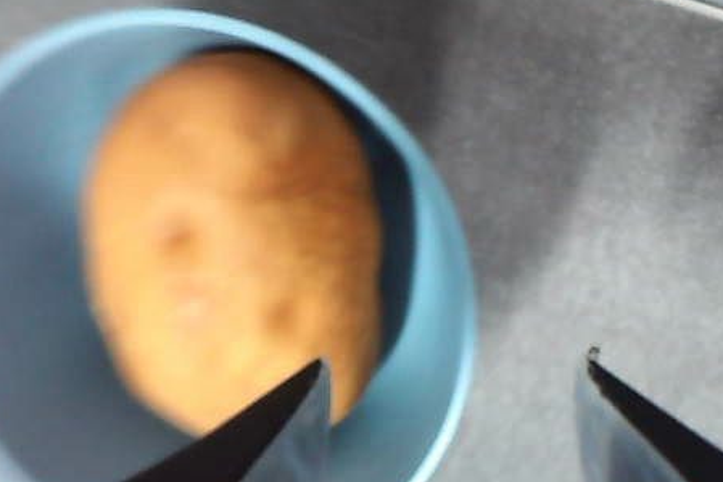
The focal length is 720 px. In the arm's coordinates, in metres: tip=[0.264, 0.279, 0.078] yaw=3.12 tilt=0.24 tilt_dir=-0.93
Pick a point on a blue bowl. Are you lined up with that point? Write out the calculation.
Blue bowl: at (34, 398)
Where the gripper would land: (472, 343)
Offset right in the picture ≈ -0.103 m
Offset up in the picture ≈ -0.020 m
Picture right, in the arm's axes = (cos(yaw), sin(yaw)) = (cos(3.12), sin(3.12)) = (-1.000, 0.022)
Picture up, in the arm's axes = (-sin(yaw), cos(yaw)) = (-0.022, -1.000)
Move = offset right × picture right + offset up × picture up = -0.103 × (-1.000, 0.022) + (-0.020) × (-0.022, -1.000) = (0.103, 0.018) m
Target = tip + move = (0.264, 0.279) + (0.103, 0.018) = (0.367, 0.297) m
Distance to move = √(0.103² + 0.018²) = 0.105 m
Lined up (within 0.02 m)? 0.105 ≥ 0.02, so no
